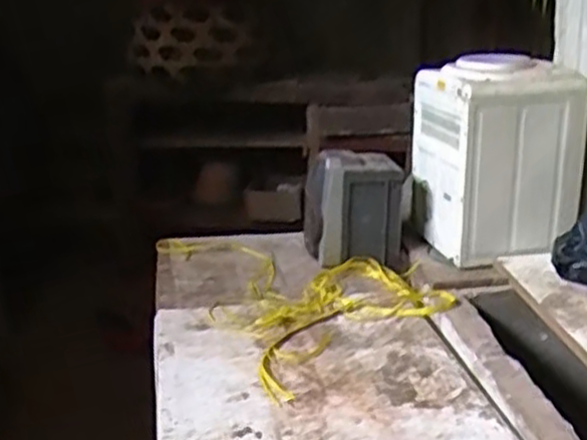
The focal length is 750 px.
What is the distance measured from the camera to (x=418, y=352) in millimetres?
1412

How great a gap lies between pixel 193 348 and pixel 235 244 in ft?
1.79

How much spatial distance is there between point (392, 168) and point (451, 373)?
620mm

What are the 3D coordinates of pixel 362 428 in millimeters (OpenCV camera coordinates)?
(109, 329, 1175)

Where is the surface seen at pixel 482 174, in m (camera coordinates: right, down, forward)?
(0.418, -0.100, 1.661)

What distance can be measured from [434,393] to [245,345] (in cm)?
37.7

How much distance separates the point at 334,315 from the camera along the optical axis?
1564mm

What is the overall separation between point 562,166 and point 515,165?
0.11 metres

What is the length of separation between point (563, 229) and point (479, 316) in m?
0.38

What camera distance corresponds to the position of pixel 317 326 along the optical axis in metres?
1.51

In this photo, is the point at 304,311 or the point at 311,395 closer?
the point at 311,395

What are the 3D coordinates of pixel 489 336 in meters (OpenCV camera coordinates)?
(0.372, 0.222, 1.419)

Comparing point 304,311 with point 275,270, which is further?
point 275,270

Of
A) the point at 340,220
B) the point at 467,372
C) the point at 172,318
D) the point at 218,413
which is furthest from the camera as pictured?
the point at 340,220

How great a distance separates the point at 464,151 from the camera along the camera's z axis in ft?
5.44

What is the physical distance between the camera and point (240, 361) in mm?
1378

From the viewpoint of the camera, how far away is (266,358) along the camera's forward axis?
139.1 cm

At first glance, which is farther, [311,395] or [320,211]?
[320,211]

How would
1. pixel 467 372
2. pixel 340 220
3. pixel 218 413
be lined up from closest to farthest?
1. pixel 218 413
2. pixel 467 372
3. pixel 340 220

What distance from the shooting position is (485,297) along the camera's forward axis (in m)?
1.63

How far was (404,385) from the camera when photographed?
1305mm

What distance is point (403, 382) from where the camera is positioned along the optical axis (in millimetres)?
1315

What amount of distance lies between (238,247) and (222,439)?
0.84m
